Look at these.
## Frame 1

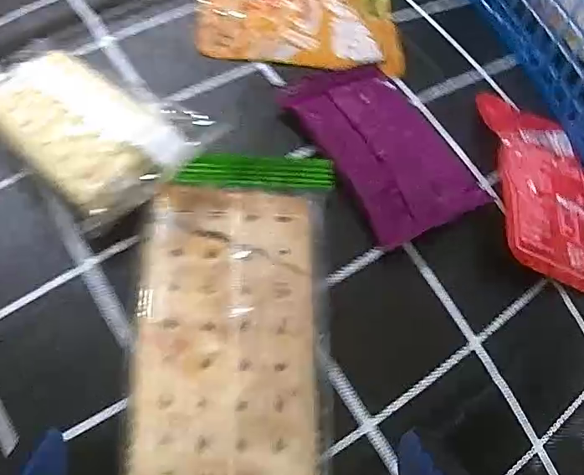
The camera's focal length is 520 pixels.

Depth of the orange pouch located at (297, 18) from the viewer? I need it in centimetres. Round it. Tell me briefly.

22 centimeters.

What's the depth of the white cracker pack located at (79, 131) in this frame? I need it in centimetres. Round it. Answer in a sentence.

The depth is 16 centimeters.

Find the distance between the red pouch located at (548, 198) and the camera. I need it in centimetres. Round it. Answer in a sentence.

The camera is 20 centimeters from the red pouch located at (548, 198).

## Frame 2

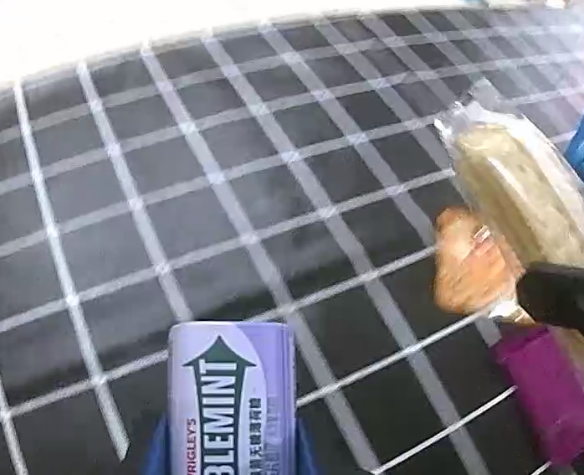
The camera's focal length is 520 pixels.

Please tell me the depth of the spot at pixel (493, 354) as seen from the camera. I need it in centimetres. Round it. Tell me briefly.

Looks like 27 centimeters.

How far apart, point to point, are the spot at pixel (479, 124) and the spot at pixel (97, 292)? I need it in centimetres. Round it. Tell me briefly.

Roughly 20 centimeters in a straight line.

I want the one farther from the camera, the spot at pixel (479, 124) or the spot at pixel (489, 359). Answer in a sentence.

My answer is the spot at pixel (489, 359).

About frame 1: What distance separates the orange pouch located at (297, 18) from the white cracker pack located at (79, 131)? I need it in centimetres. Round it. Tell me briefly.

approx 12 centimeters

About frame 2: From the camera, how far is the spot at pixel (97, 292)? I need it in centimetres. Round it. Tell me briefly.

Depth: 25 centimeters.

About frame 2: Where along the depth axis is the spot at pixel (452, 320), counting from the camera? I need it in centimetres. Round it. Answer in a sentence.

It's roughly 28 centimeters from the lens.

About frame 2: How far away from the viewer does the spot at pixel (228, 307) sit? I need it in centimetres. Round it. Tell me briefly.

Somewhere near 26 centimeters.

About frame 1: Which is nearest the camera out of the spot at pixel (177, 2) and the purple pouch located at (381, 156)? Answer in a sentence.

That would be the purple pouch located at (381, 156).

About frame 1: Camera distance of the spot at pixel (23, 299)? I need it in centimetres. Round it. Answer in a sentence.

It's 15 centimeters away.

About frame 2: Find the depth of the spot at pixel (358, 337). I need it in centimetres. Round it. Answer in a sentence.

It's about 26 centimeters away.

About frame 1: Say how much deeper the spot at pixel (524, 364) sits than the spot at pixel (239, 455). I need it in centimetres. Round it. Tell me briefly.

Roughly 4 centimeters.

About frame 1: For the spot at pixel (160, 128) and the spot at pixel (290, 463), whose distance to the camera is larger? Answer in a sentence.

It's the spot at pixel (160, 128).

